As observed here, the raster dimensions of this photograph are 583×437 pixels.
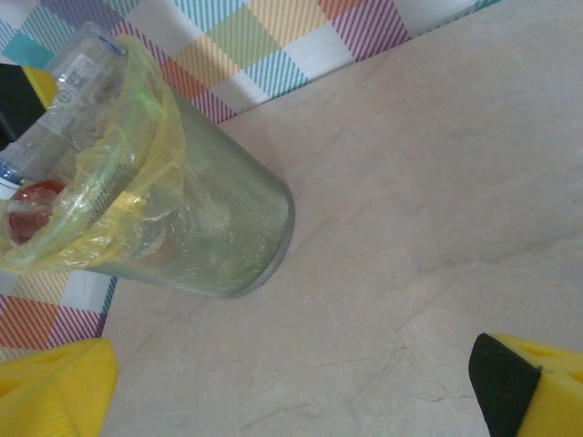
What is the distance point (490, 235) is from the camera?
352 millimetres

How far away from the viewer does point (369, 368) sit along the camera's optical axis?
0.38 m

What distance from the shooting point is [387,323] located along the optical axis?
381 millimetres

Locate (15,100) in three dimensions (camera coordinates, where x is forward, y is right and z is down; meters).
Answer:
(0.271, -0.208, -0.091)

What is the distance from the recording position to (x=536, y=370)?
6.9 centimetres

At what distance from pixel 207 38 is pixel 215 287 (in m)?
0.39

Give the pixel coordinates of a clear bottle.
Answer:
(86, 64)

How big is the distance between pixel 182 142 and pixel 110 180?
0.08 m

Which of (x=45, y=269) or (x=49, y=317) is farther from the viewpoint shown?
(x=49, y=317)

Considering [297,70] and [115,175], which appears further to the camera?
[297,70]

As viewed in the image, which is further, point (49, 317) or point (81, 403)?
point (49, 317)

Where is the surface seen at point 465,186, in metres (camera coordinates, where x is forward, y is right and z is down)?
(0.385, 0.194, -0.036)

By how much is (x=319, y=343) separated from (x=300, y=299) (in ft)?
0.21

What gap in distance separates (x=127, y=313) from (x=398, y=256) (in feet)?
1.80

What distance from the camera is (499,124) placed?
15.26 inches

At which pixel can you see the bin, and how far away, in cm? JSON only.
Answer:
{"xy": [209, 228], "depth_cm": 39.6}

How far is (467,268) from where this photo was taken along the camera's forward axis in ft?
1.16

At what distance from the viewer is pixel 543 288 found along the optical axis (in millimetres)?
310

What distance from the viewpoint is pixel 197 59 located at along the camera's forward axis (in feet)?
1.99
